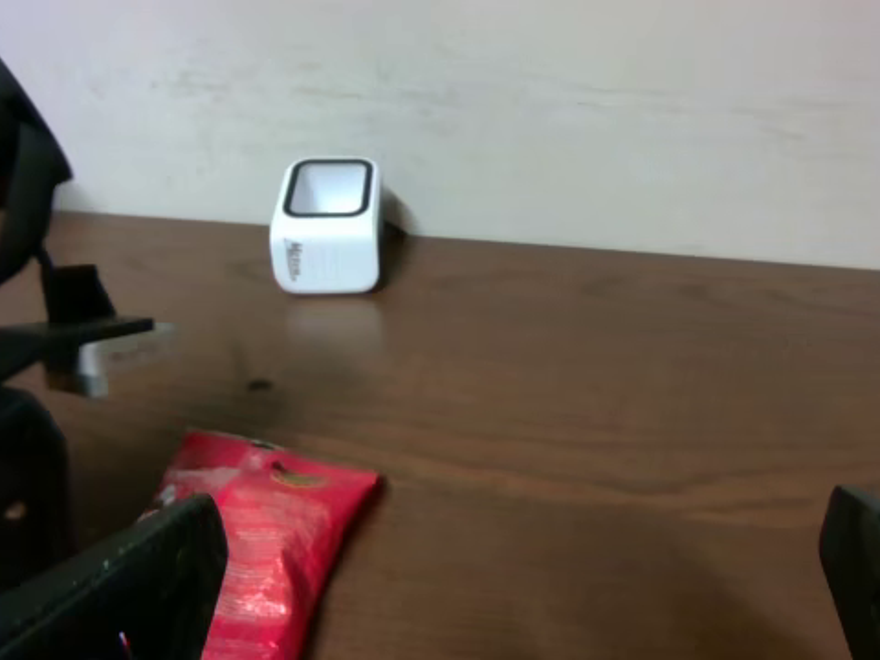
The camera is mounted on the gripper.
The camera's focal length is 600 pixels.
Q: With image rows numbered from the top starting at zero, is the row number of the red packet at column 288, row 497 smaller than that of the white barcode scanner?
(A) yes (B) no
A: (B)
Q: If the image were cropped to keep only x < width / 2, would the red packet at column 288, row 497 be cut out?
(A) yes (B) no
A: (B)
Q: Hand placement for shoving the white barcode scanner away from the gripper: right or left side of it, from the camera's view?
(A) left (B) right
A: (B)
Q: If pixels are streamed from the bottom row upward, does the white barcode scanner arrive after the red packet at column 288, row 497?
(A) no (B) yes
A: (B)
